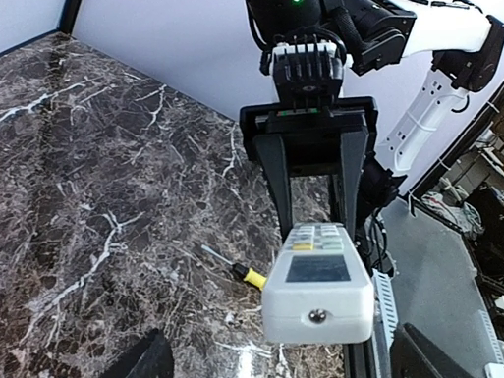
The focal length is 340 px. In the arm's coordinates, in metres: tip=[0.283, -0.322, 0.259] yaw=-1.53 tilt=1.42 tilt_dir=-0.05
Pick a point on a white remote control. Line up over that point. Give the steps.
White remote control: pixel (318, 291)
Where the gripper would land: (282, 345)
Gap right in the picture ≈ 0.002 m
Gap up in the picture ≈ 0.011 m
Picture right, in the arm's axes = (cos(yaw), sin(yaw)) = (cos(-1.53), sin(-1.53)) = (0.041, -0.999)
Picture up, in the arm's axes = (-sin(yaw), cos(yaw)) = (0.999, 0.041)
Move = gap right * picture right + gap up * picture up = 0.002 * (0.041, -0.999) + 0.011 * (0.999, 0.041) = (0.011, -0.002) m
Target = tip + move = (0.283, -0.322) + (0.011, -0.002) = (0.294, -0.324) m
Distance to move = sqrt(0.011^2 + (-0.002)^2) = 0.011 m
Lined up already (within 0.02 m)? 0.011 < 0.02, so yes
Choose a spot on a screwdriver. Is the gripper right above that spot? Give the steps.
Screwdriver: pixel (242, 273)
Where the gripper would land: (282, 345)
Gap right in the picture ≈ 0.082 m (measured parallel to the ground, though from here the point appears left of the landing spot)
Gap up in the picture ≈ 0.221 m
Picture right, in the arm's axes = (cos(yaw), sin(yaw)) = (cos(-1.53), sin(-1.53)) = (0.041, -0.999)
Picture up, in the arm's axes = (-sin(yaw), cos(yaw)) = (0.999, 0.041)
Move = gap right * picture right + gap up * picture up = 0.082 * (0.041, -0.999) + 0.221 * (0.999, 0.041) = (0.224, -0.073) m
Target = tip + move = (0.283, -0.322) + (0.224, -0.073) = (0.507, -0.395) m
Distance to move = sqrt(0.224^2 + (-0.073)^2) = 0.236 m
Lined up (within 0.02 m)? 0.236 >= 0.02, so no
